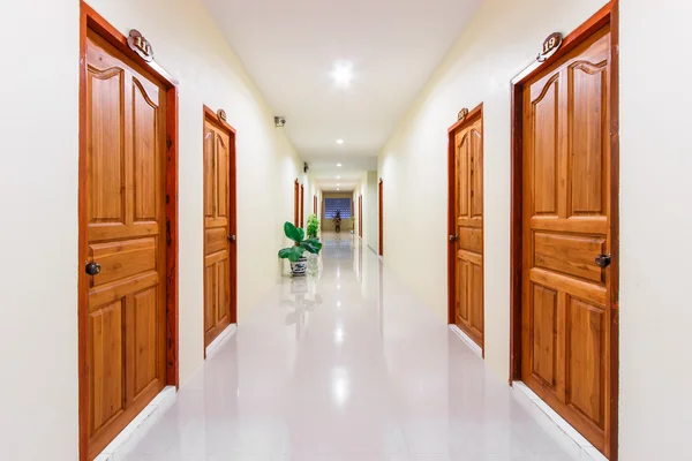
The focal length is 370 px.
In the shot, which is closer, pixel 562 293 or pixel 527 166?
pixel 562 293

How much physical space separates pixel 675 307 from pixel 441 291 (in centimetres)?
305

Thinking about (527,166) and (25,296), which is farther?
(527,166)

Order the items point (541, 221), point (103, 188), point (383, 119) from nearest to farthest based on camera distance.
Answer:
1. point (103, 188)
2. point (541, 221)
3. point (383, 119)

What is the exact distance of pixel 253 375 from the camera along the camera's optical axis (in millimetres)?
2842

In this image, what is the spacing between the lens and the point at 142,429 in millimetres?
2078

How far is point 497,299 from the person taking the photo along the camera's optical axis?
9.39ft

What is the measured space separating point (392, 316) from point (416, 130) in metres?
2.79

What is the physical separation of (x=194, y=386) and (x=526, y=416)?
2209 millimetres

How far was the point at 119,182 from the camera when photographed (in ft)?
6.58

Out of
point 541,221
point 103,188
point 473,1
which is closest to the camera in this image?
point 103,188

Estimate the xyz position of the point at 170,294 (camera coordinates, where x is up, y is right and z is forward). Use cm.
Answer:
(-44, -120, 254)

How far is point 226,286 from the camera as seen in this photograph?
3990 millimetres

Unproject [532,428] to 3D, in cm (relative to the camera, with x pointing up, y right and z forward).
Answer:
(-112, 106, 212)

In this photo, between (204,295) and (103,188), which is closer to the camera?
(103,188)

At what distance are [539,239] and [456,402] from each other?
118 centimetres

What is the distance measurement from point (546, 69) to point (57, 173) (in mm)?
2598

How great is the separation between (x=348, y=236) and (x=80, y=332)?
20824 millimetres

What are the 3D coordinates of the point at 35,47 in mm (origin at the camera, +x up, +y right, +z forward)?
(663, -1127, 1353)

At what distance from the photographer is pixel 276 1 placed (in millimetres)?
3016

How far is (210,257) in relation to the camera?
349cm

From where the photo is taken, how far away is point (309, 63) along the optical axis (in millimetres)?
4254

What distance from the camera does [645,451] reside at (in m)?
1.47
